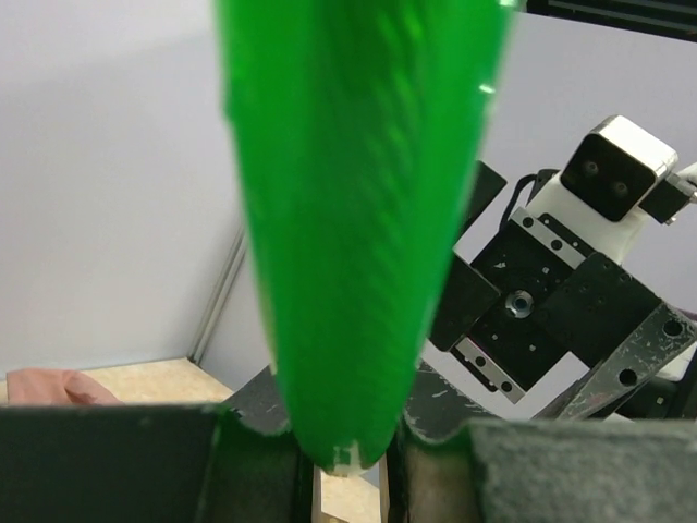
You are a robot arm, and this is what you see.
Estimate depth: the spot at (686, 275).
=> about 769 millimetres
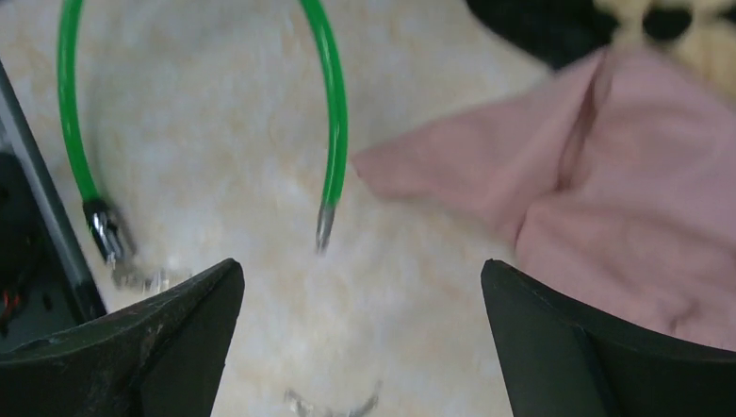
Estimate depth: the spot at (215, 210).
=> about 352 millimetres
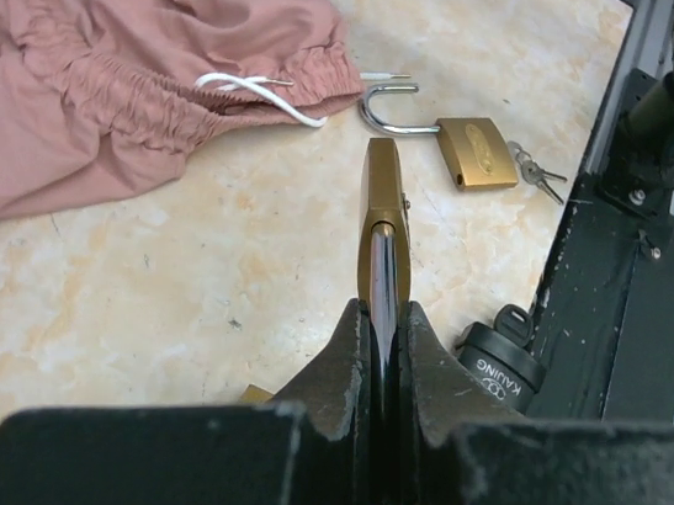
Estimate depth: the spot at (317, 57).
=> about 388 millimetres
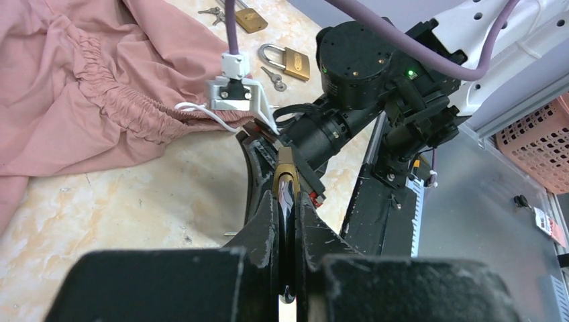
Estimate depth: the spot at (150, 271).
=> about 33 millimetres
